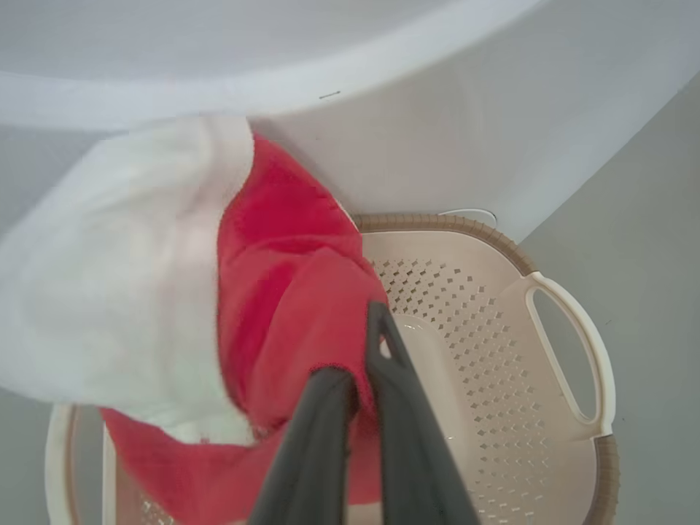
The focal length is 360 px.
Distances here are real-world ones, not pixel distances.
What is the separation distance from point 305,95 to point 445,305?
197mm

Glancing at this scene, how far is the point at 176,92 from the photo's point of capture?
0.171 meters

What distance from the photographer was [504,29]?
0.525ft

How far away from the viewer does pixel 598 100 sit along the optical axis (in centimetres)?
21.7

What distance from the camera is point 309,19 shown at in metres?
0.157

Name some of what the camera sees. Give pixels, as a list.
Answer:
- red fabric (281, 291)
- basket (567, 351)

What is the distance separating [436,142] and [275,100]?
10.0 cm

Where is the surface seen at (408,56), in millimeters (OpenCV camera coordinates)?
(28, -97, 169)

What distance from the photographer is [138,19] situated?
144 mm

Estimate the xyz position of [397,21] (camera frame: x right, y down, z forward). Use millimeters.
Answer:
(21, -109, 163)

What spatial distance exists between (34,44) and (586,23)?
0.791 feet

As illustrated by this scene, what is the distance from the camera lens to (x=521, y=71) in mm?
184

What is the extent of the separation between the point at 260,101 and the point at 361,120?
5.2cm

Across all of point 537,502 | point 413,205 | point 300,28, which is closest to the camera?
point 300,28

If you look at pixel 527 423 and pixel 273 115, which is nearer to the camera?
pixel 273 115

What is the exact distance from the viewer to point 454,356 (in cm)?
29.4

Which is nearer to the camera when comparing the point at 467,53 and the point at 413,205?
the point at 467,53

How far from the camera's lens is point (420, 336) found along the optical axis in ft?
1.074
